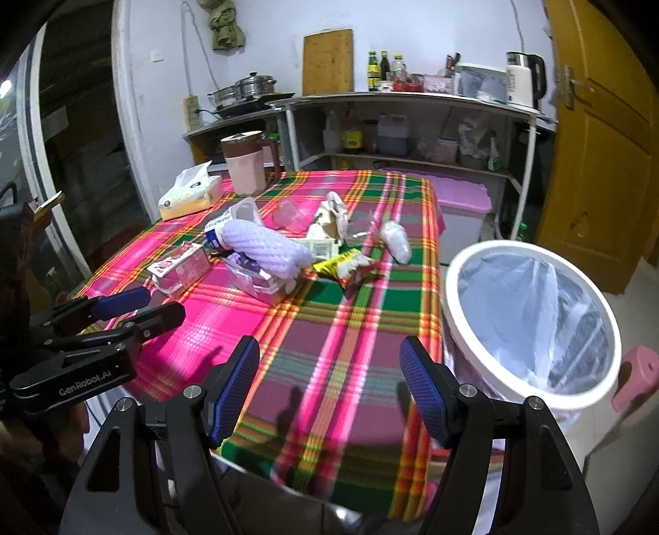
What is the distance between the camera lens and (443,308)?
222 millimetres

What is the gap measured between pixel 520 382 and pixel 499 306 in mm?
195

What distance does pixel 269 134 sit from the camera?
3.440ft

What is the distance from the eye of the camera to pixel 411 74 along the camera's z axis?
35.01 inches

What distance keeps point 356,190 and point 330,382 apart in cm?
38.0

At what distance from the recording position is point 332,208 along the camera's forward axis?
28.4 cm

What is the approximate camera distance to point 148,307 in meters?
0.257

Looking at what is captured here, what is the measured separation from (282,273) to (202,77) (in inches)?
67.65

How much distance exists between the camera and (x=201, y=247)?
0.288m

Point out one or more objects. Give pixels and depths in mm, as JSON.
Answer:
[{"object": "white bin", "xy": [531, 325], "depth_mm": 282}, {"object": "yellow snack wrapper", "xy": [346, 266], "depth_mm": 239}]

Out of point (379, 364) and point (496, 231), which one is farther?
point (496, 231)

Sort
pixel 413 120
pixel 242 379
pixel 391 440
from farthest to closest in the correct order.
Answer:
pixel 413 120 > pixel 391 440 > pixel 242 379

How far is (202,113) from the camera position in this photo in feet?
3.943

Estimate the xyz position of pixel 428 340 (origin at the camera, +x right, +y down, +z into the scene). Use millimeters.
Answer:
(84, 53, 194)

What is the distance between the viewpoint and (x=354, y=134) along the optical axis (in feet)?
3.762

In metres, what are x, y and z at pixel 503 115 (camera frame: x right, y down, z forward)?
(0.865, -0.797, 0.830)

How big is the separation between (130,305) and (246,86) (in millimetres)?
1351

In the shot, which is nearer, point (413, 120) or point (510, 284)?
point (510, 284)
